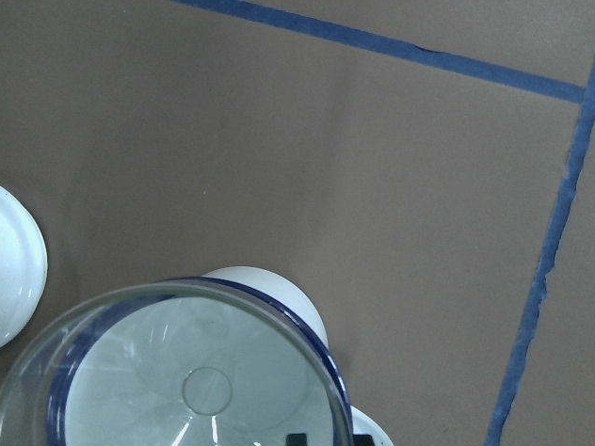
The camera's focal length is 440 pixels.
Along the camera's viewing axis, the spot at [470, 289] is 0.244 m out.
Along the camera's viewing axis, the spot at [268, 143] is 0.248 m out.
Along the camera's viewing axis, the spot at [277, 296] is 0.228 m out.
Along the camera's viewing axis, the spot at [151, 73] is 0.251 m out.
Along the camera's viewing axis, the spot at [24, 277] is 0.249 m out.
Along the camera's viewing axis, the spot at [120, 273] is 0.253 m out.
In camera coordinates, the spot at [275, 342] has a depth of 0.177 m.
